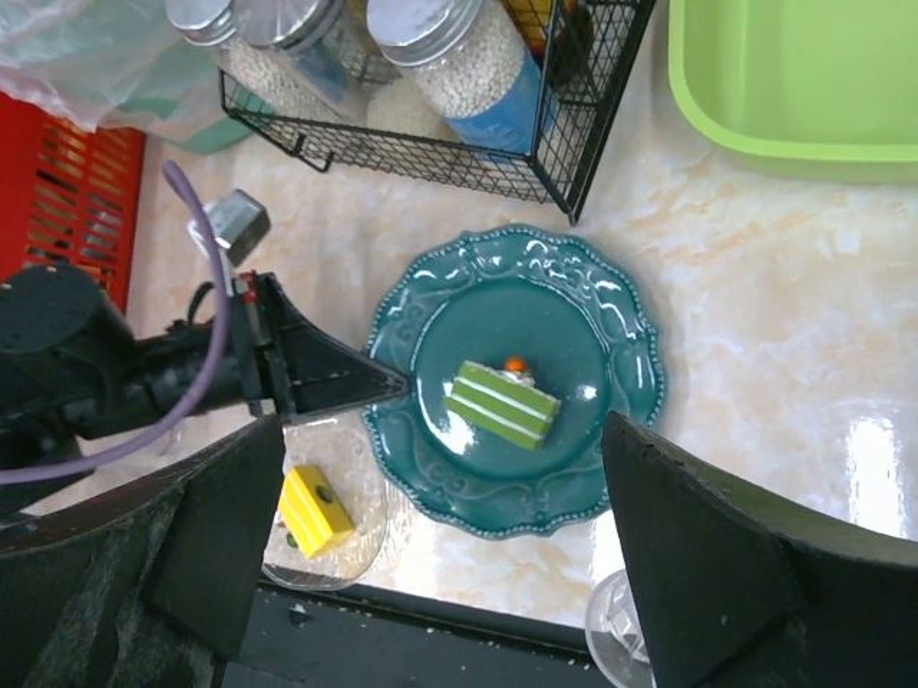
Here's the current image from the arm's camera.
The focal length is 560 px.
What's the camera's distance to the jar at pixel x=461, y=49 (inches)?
10.1 inches.
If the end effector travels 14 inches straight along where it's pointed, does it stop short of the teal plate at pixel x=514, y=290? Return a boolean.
False
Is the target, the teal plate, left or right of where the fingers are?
Right.
